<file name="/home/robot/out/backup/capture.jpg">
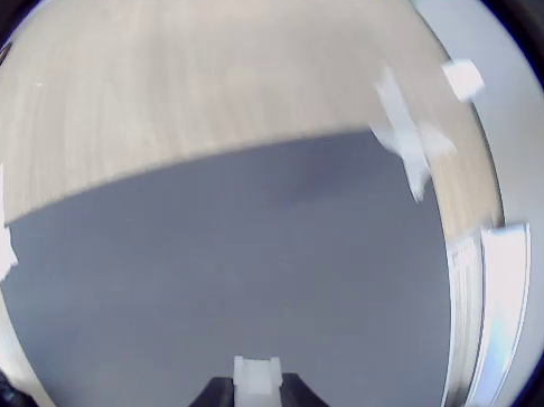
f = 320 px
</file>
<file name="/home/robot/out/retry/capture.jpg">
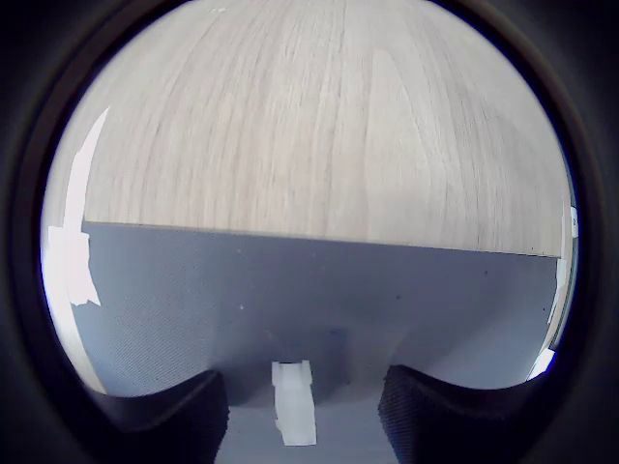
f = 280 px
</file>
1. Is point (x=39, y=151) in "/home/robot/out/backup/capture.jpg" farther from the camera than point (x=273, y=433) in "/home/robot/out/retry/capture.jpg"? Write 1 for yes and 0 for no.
1
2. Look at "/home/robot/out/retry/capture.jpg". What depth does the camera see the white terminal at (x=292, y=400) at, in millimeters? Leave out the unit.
62
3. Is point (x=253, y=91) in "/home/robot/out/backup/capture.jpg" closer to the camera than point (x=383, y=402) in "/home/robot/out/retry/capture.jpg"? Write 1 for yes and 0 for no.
0
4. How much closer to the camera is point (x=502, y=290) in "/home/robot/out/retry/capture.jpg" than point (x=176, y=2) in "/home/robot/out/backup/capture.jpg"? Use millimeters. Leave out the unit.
115
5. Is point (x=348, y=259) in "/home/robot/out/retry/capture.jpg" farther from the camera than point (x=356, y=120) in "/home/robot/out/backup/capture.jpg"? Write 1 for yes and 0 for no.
0
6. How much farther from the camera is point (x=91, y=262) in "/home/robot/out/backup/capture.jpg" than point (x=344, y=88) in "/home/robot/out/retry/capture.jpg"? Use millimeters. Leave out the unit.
92
